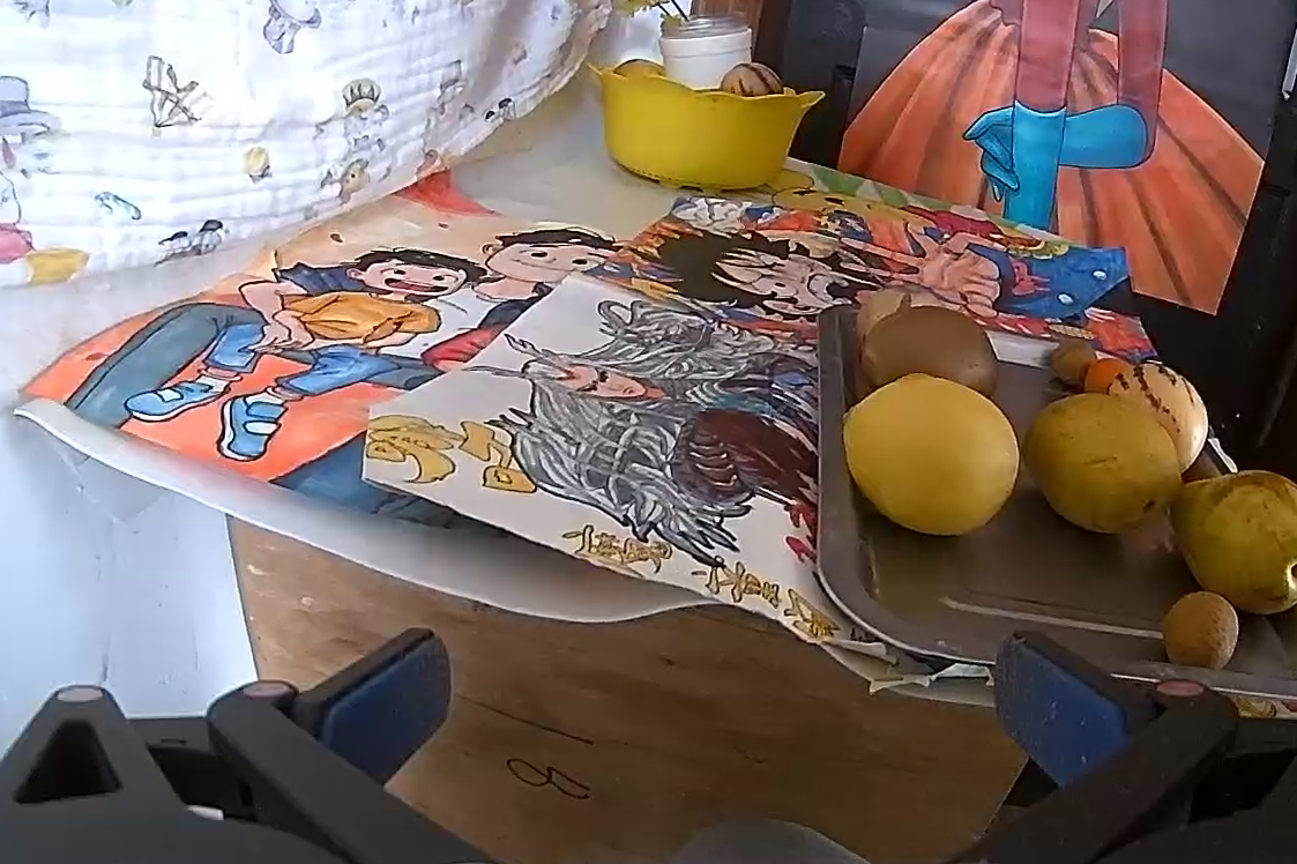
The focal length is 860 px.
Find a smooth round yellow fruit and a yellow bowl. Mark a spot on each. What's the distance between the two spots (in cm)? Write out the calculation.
Smooth round yellow fruit: at (930, 448), depth ≈ 27.7 cm
Yellow bowl: at (666, 131), depth ≈ 70.6 cm
Difference in the image plane ≈ 28.7 cm
Depth difference = 70.6 − 27.7 = 42.9 cm
Total distance = √(difference in the image plane² + depth difference²) = √(28.7² + 42.9²) = 51.6 cm
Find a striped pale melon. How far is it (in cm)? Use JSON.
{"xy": [1186, 412], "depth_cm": 35.0}
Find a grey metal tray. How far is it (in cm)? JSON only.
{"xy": [948, 600], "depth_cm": 26.9}
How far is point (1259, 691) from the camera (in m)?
0.221
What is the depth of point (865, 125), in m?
1.073
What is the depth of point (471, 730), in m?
0.445
